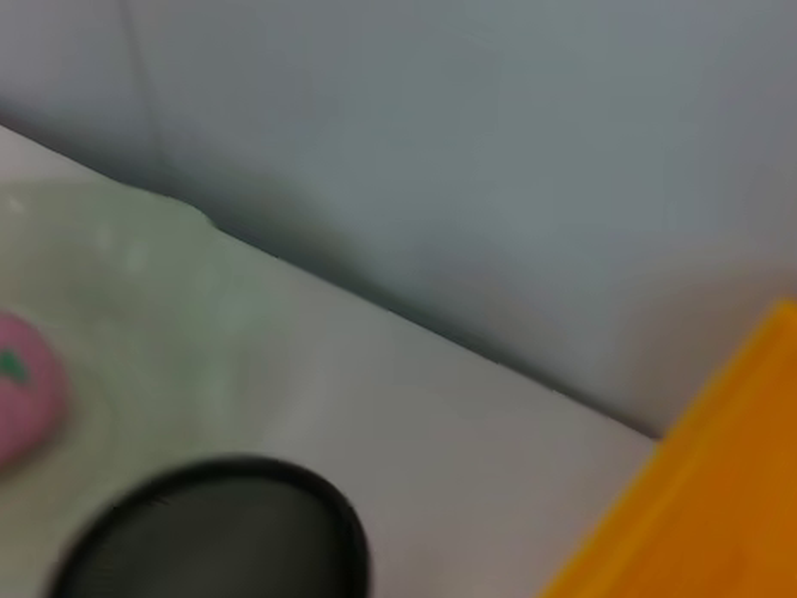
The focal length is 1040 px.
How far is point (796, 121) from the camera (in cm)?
33.0
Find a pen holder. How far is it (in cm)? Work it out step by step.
Location: (215, 540)
Edges: (81, 536), (365, 536)
Size in pixels = 365 - 81 = 284 px
Physical size ~ 7.5 cm
Distance = focal length * physical size / size in pixels = 1040 * 7.5 / 284 = 27.5 cm
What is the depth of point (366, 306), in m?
0.488
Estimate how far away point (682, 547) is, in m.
0.319
